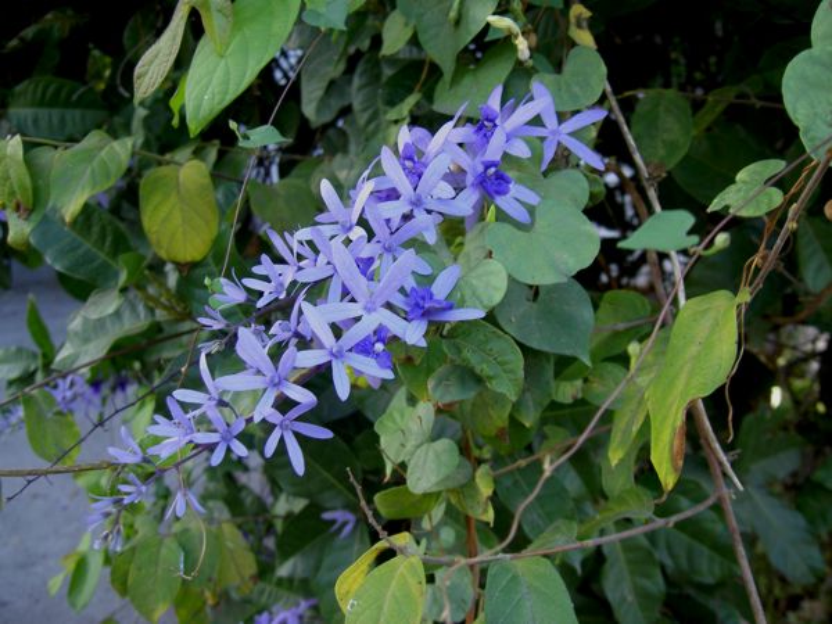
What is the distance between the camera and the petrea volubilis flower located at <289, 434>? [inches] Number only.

20.1

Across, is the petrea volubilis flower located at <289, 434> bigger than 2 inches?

no

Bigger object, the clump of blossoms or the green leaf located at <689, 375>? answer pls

clump of blossoms

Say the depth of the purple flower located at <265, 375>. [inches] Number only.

19.3

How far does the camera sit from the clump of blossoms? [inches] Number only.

20.4

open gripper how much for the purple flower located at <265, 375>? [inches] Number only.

1.2

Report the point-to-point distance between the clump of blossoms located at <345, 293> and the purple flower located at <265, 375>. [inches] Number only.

1.9

